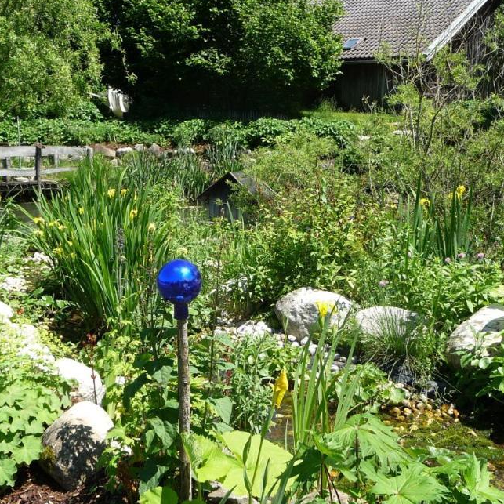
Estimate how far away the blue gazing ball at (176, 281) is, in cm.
218.0
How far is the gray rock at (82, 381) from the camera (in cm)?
394.7
